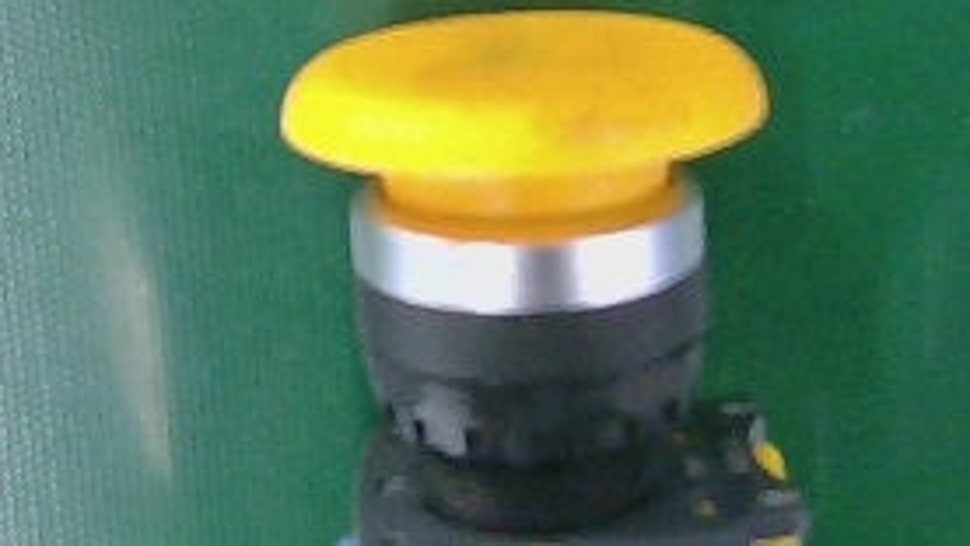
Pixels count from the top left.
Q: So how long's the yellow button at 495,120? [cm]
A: I make the yellow button at 495,120 about 4.1 cm.
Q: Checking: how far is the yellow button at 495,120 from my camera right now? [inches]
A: The camera is 5.2 in from the yellow button at 495,120.
